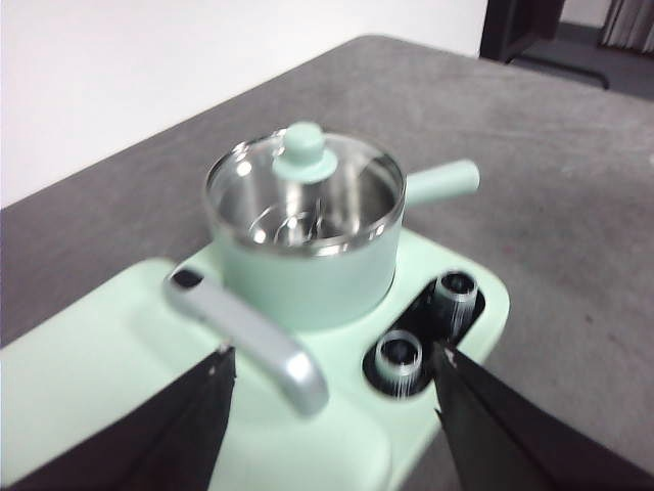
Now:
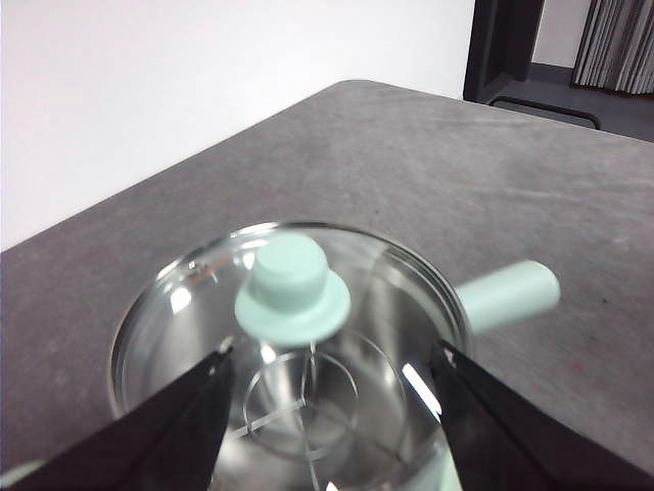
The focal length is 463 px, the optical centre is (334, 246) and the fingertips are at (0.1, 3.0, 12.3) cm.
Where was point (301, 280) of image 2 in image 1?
[309, 145]
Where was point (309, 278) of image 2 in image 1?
[313, 144]
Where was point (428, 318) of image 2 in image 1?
[386, 186]
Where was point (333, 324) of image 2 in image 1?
[326, 173]
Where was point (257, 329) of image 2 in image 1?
[283, 174]
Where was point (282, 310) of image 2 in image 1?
[298, 165]
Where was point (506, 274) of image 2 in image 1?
[445, 169]
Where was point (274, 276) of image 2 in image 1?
[294, 142]
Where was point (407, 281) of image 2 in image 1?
[376, 164]
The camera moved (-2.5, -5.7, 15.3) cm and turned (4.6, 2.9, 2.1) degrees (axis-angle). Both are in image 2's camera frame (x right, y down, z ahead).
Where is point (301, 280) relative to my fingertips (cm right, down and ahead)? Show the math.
Match in image 1: (309, 145)
Lens distortion: small
Corrected for the turn = (309, 145) rotated by (-4.6, -2.9, -2.1) degrees = (283, 184)
Shift in y = 184 - 280 = -96 px
Pixels from centre = 184 - 246 = -62 px
Depth = (focal length · move down - pixels from centre · move ahead) / shift = (463 · (-5.7) - (-62) · 15.3) / (-96) = (-2639.1 - (-948.6)) / (-96) = -1690.5 / (-96) = 17.6 cm
Right of the camera = (x - centre x) · depth / focal length = (301 - 334) · 17.6 / 463 = -1.3 cm
Down from the camera = (y - centre y) · depth / focal length = (280 - 246) · 17.6 / 463 = 1.3 cm
From the fingertips = (right, down, depth) - fingertips = (-1.3, 1.3, 17.6) - (0.1, 3.0, 12.3) = (-1.4, -1.7, 5.3) cm
Between the fingers? no
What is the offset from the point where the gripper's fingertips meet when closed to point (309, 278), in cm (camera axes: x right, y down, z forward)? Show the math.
Match in image 1: (313, 144)
Lens distortion: small
Corrected for the turn = (313, 144) rotated by (-4.6, -2.9, -2.1) degrees = (287, 183)
Shift in y = 183 - 278 = -95 px
Pixels from centre = 183 - 246 = -63 px
Depth = (focal length · move down - pixels from centre · move ahead) / shift = (463 · (-5.7) - (-63) · 15.3) / (-95) = (-2639.1 - (-963.9)) / (-95) = -1675.2 / (-95) = 17.6 cm
Right of the camera = (x - centre x) · depth / focal length = (309 - 334) · 17.6 / 463 = -1.0 cm
Down from the camera = (y - centre y) · depth / focal length = (278 - 246) · 17.6 / 463 = 1.2 cm
From the fingertips = (right, down, depth) - fingertips = (-1.0, 1.2, 17.6) - (0.1, 3.0, 12.3) = (-1.1, -1.8, 5.3) cm
Between the fingers? no
